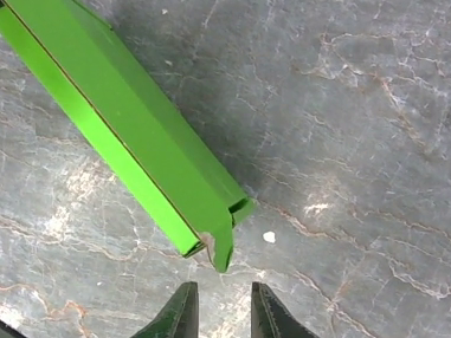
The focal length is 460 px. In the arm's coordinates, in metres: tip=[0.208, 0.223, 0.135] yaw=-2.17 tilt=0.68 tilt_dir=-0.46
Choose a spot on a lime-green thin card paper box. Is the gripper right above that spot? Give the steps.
Lime-green thin card paper box: pixel (68, 46)
Going straight down, the gripper lands at: (248, 225)
Gap right in the image ≈ -0.059 m
Gap up in the image ≈ 0.082 m
Image right, in the arm's axes = (cos(yaw), sin(yaw)) = (cos(-2.17), sin(-2.17)) = (-0.564, -0.826)
Image up, in the arm's axes = (-sin(yaw), cos(yaw)) = (0.826, -0.564)
Move = gap right * image right + gap up * image up = -0.059 * (-0.564, -0.826) + 0.082 * (0.826, -0.564) = (0.101, 0.002) m
New position = tip + move = (0.208, 0.223) + (0.101, 0.002) = (0.309, 0.225) m
Distance to move = sqrt(0.101^2 + 0.002^2) = 0.101 m
Lined up (within 0.02 m)? 0.101 >= 0.02, so no
